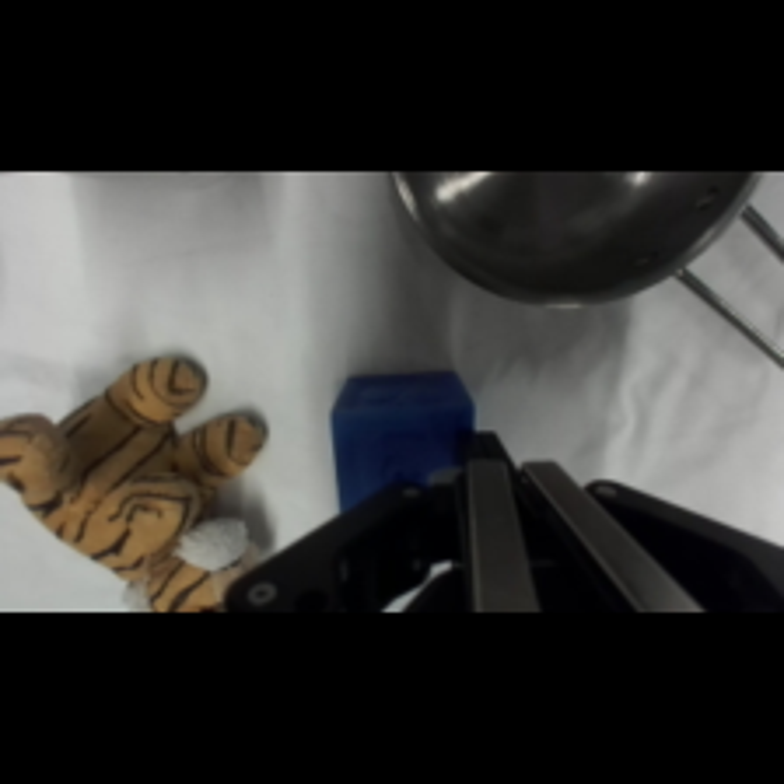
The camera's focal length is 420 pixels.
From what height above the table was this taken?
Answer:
212 millimetres
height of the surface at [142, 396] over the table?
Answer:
23 millimetres
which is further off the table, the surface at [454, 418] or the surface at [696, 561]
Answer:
The surface at [696, 561]
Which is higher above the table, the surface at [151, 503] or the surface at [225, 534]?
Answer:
The surface at [151, 503]
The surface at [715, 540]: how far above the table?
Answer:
133 millimetres
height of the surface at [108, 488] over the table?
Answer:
54 millimetres
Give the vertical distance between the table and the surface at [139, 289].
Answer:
0 millimetres
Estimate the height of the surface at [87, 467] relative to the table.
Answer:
49 millimetres
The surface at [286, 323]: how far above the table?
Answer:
0 millimetres
